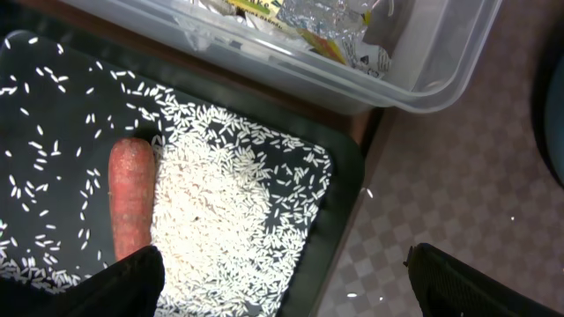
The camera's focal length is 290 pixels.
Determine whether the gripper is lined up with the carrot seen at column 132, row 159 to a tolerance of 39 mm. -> no
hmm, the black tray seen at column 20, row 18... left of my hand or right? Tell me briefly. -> Left, as far as I can tell.
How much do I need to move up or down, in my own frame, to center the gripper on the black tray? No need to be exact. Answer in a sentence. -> That's 73 mm up, gripper frame.
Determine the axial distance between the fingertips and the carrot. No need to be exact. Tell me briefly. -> Around 88 mm forward.
